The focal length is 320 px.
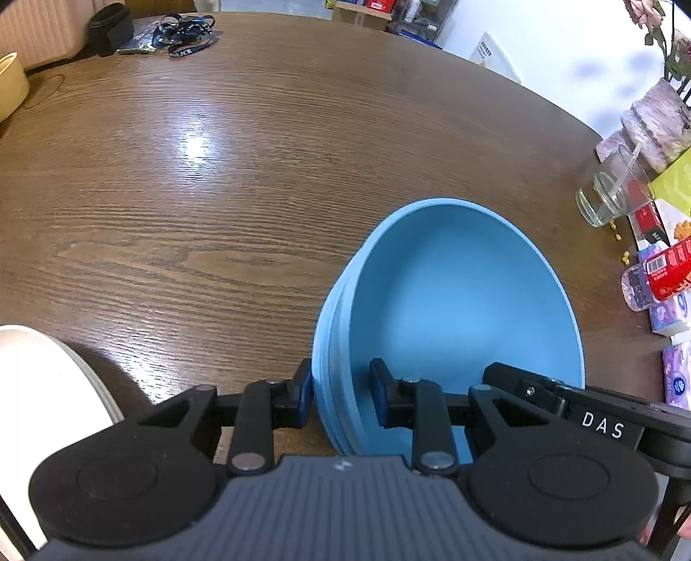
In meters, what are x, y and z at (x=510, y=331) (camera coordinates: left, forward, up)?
(-0.107, 0.188, -0.029)

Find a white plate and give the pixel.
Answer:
(47, 388)

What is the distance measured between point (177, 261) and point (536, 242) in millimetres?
346

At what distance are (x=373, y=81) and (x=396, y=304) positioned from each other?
30.5 cm

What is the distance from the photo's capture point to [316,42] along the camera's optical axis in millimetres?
350

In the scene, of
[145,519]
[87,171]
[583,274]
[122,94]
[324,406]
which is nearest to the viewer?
[145,519]

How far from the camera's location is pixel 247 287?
220 mm

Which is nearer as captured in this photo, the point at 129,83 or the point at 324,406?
the point at 324,406

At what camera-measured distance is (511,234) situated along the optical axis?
0.535 ft

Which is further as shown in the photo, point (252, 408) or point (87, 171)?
point (87, 171)

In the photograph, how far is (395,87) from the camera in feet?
1.124

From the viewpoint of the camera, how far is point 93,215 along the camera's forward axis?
0.207 metres

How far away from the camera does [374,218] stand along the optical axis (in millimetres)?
263

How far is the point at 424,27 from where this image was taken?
142.0cm

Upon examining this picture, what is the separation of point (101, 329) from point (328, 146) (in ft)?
0.812

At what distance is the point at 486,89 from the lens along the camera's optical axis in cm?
40.5

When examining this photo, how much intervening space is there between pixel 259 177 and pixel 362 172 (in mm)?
91

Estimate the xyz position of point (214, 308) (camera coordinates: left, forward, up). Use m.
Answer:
(0.090, 0.209, -0.014)

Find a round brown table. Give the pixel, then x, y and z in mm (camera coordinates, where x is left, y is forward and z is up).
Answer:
(215, 181), at (107, 243, 87)

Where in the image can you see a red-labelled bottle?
[658, 276]
